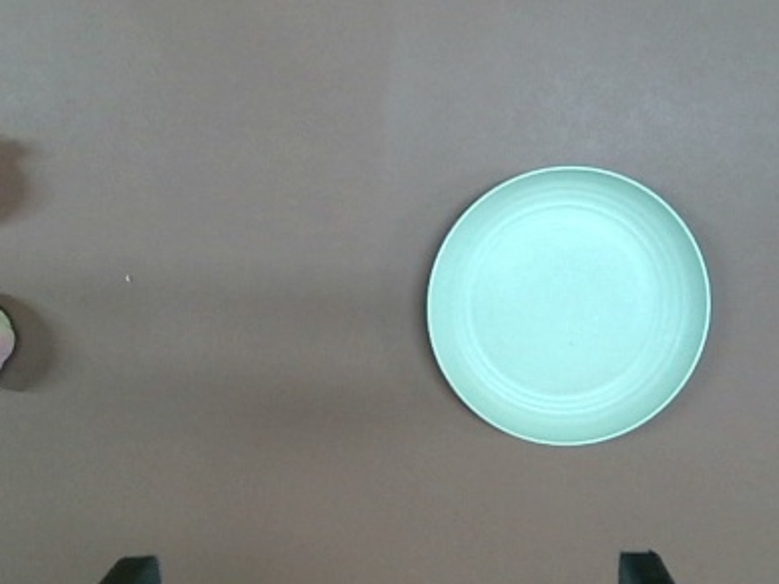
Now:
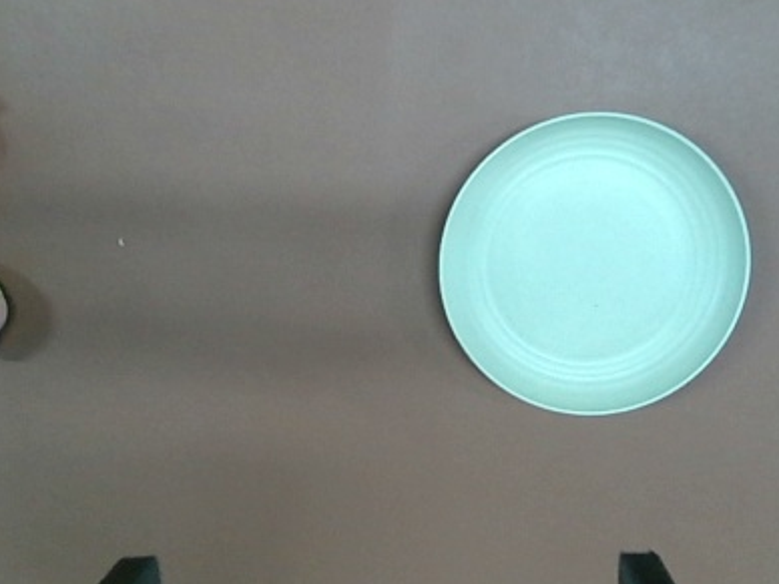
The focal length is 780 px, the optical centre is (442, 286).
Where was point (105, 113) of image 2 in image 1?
[121, 158]
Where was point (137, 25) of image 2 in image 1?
[156, 80]
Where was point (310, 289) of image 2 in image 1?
[306, 325]
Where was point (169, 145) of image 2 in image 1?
[180, 189]
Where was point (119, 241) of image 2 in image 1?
[127, 278]
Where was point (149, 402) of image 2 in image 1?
[147, 432]
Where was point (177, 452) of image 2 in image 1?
[171, 481]
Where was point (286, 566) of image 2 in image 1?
out of view
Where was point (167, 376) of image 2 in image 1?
[166, 407]
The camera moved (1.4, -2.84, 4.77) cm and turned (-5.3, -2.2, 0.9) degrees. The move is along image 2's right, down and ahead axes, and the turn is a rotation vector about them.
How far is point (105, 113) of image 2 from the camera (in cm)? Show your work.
Same point in image 1: (121, 158)
Lens distortion: small
Without the rotation = (121, 158) rotated by (5.3, 2.2, -0.9) degrees = (147, 90)
Shift in x = 147 − 105 = 42 px
Pixels from centre = 147 − 442 = -295 px
Depth = (focal length × move right − pixels from centre × move ahead) ÷ shift = (780 × 1.4 − (-295) × 4.77) ÷ 42 = (1092 − (-1407.15)) ÷ 42 = 2499.15 ÷ 42 = 59.5 cm
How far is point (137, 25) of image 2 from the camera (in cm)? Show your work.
Same point in image 1: (156, 80)
Lens distortion: small
Without the rotation = (156, 80) rotated by (5.3, 2.2, -0.9) degrees = (178, 8)
Shift in x = 178 − 137 = 41 px
Pixels from centre = 178 − 442 = -264 px
Depth = (focal length × move right − pixels from centre × move ahead) ÷ shift = (780 × 1.4 − (-264) × 4.77) ÷ 41 = (1092 − (-1259.28)) ÷ 41 = 2351.28 ÷ 41 = 57.3 cm
